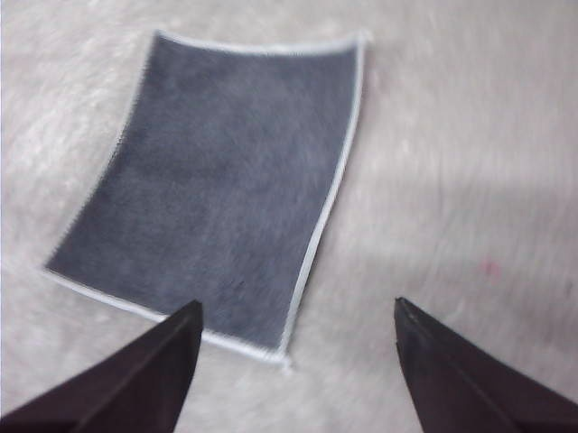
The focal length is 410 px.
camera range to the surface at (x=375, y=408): 21.7 centimetres.
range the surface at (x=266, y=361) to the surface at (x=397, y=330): 14.8 centimetres.
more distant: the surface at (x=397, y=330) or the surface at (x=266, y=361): The surface at (x=266, y=361).
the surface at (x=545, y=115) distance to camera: 25.0 centimetres.
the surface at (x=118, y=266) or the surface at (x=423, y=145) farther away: The surface at (x=118, y=266).
